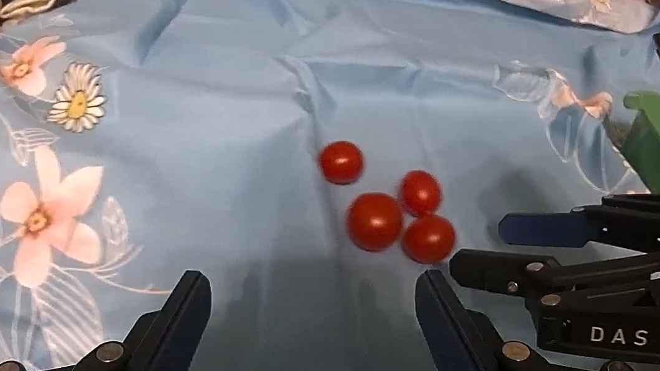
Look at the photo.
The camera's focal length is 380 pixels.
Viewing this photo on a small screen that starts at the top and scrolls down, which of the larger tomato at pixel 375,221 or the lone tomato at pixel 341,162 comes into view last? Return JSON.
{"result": "the larger tomato"}
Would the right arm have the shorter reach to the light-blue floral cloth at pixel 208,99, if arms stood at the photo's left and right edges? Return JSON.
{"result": "no"}
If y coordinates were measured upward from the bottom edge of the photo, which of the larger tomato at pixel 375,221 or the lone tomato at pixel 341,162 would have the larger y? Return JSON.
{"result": "the lone tomato"}
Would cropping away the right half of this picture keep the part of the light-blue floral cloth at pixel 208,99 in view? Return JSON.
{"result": "yes"}
